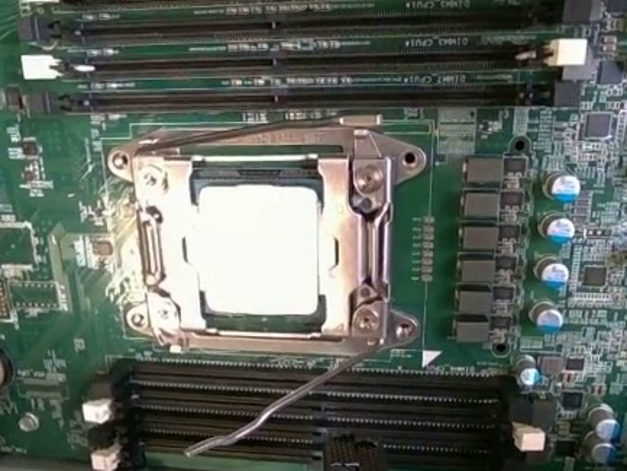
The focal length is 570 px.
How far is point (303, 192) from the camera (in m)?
0.175
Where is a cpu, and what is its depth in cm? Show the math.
Location: (259, 249)
Edge pixels: (252, 184), (252, 315)
Size in pixels = 315 - 184 = 131 px
True size: about 4.3 cm
Depth = focal length * true size / size in pixels = 570 * 4.3 / 131 = 18.7 cm
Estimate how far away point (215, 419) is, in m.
0.208
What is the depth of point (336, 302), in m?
0.184
